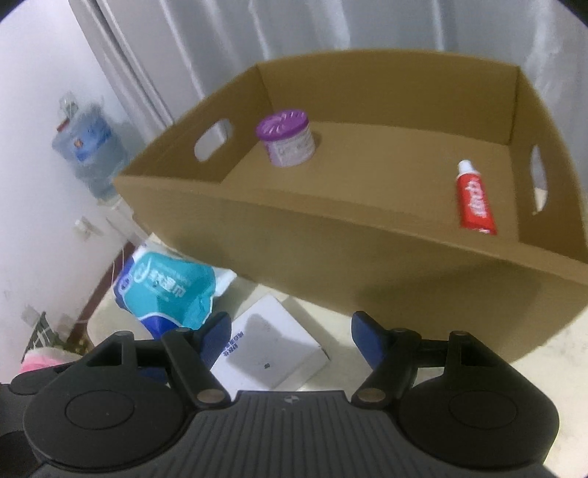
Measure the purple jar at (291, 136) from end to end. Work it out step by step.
Real size ≈ 5.7 cm
Endpoints: (265, 146), (310, 130)
Apparent size = √((310 - 265)² + (146 - 130)²) = 48 px
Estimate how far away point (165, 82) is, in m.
0.485
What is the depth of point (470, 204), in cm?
19.4
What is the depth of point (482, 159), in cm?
24.7
